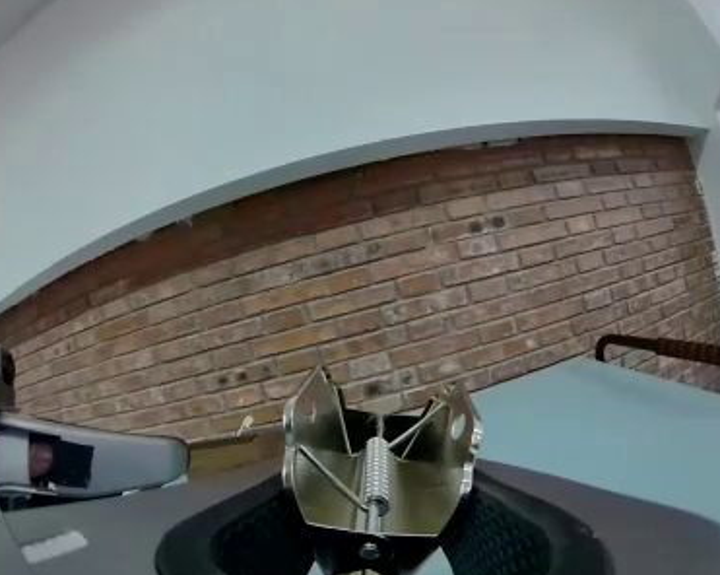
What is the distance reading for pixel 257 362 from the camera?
0.741 metres

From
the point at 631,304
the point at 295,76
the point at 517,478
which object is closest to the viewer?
the point at 517,478

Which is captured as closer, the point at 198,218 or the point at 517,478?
the point at 517,478

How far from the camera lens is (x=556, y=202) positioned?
2.445 feet

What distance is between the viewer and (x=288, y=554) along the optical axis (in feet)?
0.205

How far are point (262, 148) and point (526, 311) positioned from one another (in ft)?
2.589

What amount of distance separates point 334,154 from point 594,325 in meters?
0.871

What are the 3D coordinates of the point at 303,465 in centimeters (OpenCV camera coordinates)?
(-1.6, 4.7, 6.9)

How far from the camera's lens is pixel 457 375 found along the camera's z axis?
722mm

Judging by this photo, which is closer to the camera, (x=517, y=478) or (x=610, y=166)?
(x=517, y=478)

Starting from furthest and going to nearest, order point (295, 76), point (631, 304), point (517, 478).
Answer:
1. point (631, 304)
2. point (295, 76)
3. point (517, 478)

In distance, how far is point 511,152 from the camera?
75.6 centimetres

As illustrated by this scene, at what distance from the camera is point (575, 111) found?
2.046 ft

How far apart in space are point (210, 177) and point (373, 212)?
16.03 inches

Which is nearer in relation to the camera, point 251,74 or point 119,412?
point 251,74

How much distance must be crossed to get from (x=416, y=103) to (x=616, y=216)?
722 millimetres

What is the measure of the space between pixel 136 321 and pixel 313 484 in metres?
0.948

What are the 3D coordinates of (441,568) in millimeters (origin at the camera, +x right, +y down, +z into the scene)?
(86, 309, 231)

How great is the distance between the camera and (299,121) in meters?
0.636

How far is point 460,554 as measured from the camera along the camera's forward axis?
6.3 cm

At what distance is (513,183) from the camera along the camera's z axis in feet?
2.466

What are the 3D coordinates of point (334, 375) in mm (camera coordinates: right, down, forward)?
(-67, 228, 733)

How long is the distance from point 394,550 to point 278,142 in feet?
2.392
